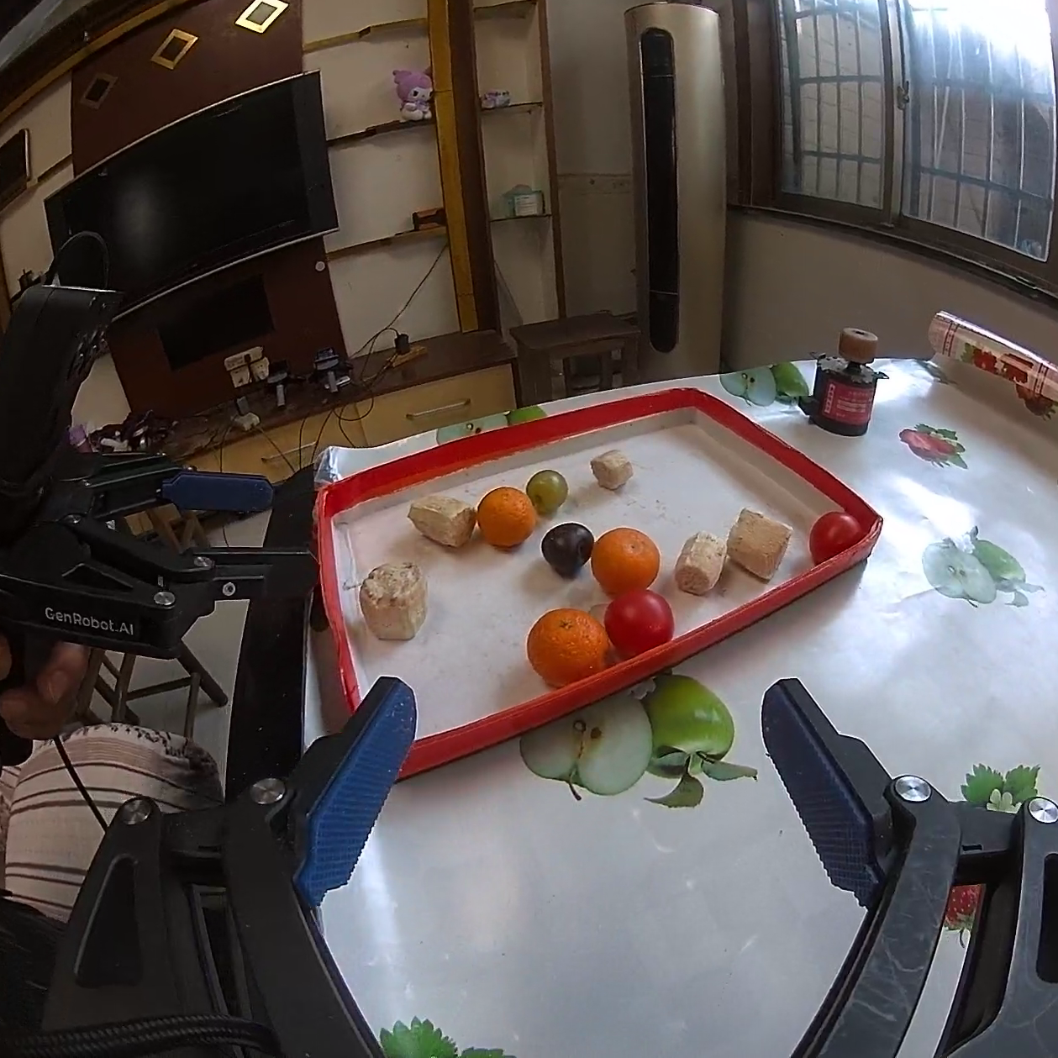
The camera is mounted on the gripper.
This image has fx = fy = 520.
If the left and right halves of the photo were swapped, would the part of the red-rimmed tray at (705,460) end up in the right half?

No

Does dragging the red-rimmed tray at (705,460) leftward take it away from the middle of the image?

No

